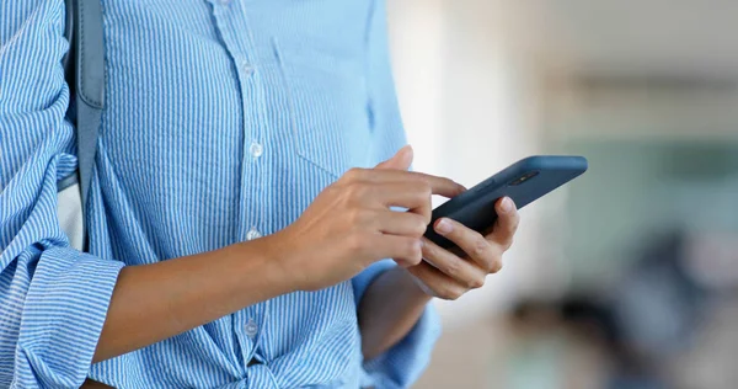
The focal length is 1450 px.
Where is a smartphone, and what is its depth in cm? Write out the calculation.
Position in the image: (509, 186)
Edges: (426, 230), (582, 156)
Span in the image = sqrt((582 - 426)^2 + (230 - 156)^2) = 173 px
Physical span: about 14.0 cm
Distance = focal length * physical span / span in the image = 1450 * 14.0 / 173 = 117.3 cm
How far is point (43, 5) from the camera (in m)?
1.170
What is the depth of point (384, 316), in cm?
138.8
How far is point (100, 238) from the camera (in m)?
1.214
